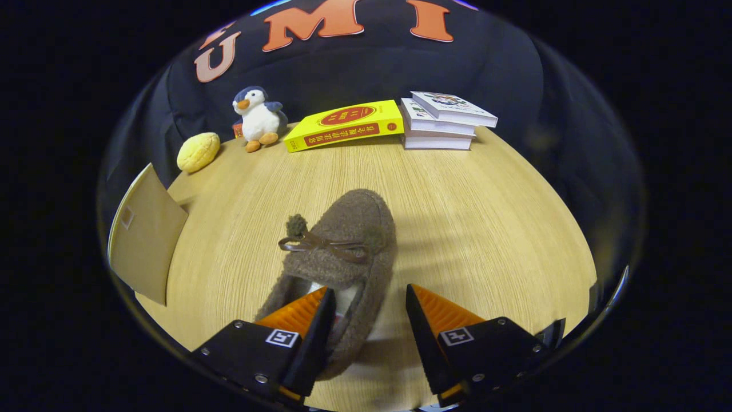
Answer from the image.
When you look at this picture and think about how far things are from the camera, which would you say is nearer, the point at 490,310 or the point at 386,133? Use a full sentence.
Weighing the point at 490,310 against the point at 386,133 for camera distance, the nearer is the point at 490,310.
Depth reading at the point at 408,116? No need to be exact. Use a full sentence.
By my estimate, the point at 408,116 is 36 centimeters from the camera.
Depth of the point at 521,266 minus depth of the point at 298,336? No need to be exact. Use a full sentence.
Taking the point at 298,336 as the reference, the point at 521,266 is farther away by 11 centimeters.
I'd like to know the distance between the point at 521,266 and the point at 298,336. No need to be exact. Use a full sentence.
The actual distance between the point at 521,266 and the point at 298,336 is close to 25 centimeters.
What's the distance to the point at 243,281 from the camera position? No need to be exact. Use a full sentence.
The distance between the camera and the point at 243,281 comes out to 19 centimeters.
